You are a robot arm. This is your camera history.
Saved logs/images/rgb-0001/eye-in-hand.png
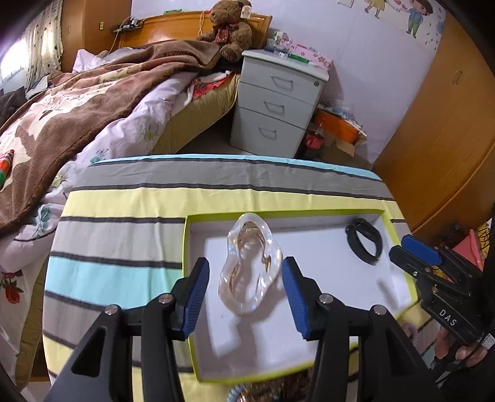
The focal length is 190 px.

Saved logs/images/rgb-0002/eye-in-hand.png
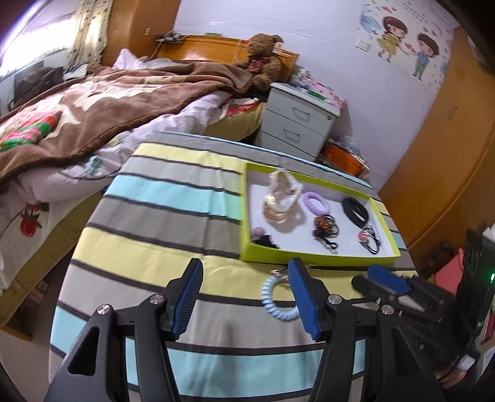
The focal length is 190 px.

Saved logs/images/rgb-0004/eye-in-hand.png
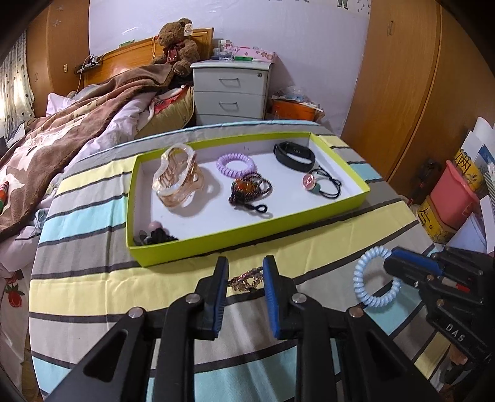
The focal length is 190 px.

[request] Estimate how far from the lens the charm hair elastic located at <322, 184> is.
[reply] 24.8 centimetres
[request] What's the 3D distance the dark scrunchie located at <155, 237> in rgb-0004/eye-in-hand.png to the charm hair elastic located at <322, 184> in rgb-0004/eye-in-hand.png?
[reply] 21.8 centimetres
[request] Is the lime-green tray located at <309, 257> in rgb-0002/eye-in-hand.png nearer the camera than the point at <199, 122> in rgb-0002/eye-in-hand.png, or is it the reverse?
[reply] the lime-green tray located at <309, 257> in rgb-0002/eye-in-hand.png
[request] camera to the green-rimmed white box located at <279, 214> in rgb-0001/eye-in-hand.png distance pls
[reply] 19.5 centimetres
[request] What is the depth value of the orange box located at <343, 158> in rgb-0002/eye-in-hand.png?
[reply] 111.1 centimetres
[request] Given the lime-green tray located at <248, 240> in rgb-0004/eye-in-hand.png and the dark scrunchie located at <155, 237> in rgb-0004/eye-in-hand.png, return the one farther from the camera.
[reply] the lime-green tray
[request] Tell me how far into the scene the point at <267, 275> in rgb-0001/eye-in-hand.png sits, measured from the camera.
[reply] 14.5 centimetres
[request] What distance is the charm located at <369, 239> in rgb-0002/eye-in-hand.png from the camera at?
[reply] 29.1 centimetres
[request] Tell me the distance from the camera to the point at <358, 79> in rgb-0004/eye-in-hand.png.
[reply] 88.3 centimetres
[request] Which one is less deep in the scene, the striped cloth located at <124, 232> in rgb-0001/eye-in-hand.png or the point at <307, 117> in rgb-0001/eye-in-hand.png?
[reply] the striped cloth located at <124, 232> in rgb-0001/eye-in-hand.png
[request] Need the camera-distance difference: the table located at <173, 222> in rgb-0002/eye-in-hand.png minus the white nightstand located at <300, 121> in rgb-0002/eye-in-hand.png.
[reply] -70.0 centimetres
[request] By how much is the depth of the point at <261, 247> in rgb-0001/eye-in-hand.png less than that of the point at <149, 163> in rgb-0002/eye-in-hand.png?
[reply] 7.4 centimetres
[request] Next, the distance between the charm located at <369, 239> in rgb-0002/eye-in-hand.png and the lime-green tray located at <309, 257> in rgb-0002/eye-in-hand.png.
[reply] 18.1 centimetres
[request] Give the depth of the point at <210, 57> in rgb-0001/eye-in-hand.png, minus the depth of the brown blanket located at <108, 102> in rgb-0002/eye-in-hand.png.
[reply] 23.7 centimetres
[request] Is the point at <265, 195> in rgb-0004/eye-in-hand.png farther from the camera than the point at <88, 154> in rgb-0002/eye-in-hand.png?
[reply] no
